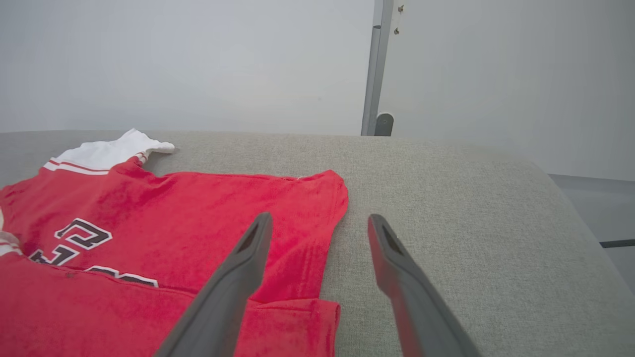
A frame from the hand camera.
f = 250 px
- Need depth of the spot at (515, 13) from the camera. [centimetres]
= 47.6
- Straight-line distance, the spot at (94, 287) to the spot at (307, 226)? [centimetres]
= 18.8
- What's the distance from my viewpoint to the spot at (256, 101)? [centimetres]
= 59.0
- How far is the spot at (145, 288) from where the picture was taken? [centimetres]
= 20.1
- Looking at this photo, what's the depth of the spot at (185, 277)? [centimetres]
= 21.1
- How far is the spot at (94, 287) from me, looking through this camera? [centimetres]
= 20.1
